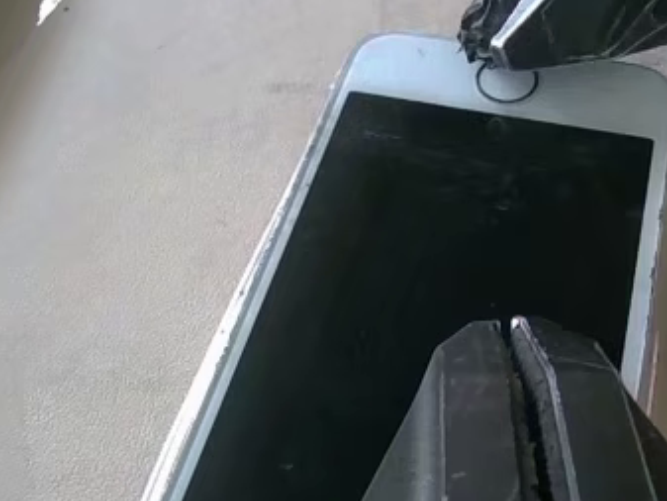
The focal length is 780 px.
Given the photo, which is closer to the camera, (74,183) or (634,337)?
(634,337)

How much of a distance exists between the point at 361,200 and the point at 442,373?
50 mm

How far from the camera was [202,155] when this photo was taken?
0.16 meters

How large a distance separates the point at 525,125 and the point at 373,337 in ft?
0.14

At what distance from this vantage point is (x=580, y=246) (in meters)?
0.11

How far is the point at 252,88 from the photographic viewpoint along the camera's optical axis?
0.561ft

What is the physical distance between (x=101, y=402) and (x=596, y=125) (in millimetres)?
93

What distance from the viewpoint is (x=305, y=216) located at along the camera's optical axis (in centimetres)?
12.4

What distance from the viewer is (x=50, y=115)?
0.580 ft

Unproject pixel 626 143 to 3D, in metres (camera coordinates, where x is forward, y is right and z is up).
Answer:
(0.118, 0.046, 0.017)

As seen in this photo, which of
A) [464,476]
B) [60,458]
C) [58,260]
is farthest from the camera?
[58,260]

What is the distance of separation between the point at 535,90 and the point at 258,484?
0.08m

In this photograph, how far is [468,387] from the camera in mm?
73

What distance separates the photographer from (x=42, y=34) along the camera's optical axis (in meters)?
0.19

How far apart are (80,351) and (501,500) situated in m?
0.10

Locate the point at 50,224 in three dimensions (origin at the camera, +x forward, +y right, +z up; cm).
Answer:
(15.9, -5.4, 0.5)

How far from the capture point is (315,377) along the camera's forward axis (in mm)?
106

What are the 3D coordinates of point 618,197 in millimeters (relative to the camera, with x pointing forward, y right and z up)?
(114, 43, 8)

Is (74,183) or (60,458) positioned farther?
(74,183)

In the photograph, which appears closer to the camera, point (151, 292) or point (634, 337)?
point (634, 337)

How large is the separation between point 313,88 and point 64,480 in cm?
9.0

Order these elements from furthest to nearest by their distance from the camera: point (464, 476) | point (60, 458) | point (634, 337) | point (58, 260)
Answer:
point (58, 260), point (60, 458), point (634, 337), point (464, 476)

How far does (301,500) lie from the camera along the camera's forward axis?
0.322 feet
